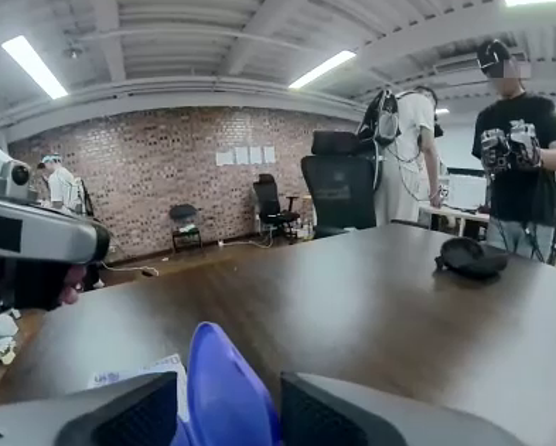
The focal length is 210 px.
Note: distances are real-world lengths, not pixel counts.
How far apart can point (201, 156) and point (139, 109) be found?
1224mm

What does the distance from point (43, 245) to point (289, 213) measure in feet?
11.35

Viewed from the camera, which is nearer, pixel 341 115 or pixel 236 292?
pixel 236 292

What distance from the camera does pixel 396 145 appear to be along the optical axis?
1.38 m

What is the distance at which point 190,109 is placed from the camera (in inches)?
125.57

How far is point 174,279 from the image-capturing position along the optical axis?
40.3 centimetres

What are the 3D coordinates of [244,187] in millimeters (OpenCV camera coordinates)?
(-589, -640, 3825)

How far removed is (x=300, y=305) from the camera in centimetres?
31.1

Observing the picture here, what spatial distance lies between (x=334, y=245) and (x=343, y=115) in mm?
5041

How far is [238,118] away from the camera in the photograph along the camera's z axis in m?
3.65

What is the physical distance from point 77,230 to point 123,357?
0.629ft

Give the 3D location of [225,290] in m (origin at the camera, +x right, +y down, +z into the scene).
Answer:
(-0.091, 0.120, 0.357)

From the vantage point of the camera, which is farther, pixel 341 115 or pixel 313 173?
pixel 341 115

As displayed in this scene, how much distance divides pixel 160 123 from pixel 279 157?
216.9 cm

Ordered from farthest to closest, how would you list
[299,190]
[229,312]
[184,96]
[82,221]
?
[299,190]
[184,96]
[229,312]
[82,221]

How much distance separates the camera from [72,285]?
0.11 metres

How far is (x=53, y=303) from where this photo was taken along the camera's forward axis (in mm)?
103

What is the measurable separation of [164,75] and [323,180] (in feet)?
11.03

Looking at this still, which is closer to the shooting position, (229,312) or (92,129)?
(229,312)

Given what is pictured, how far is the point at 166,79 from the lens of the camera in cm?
251.1

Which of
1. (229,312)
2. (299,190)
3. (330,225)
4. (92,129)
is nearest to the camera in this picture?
(229,312)

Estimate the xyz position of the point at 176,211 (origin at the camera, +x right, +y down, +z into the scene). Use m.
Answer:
(-1.577, -0.225, 3.120)

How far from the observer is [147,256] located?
3.01 m
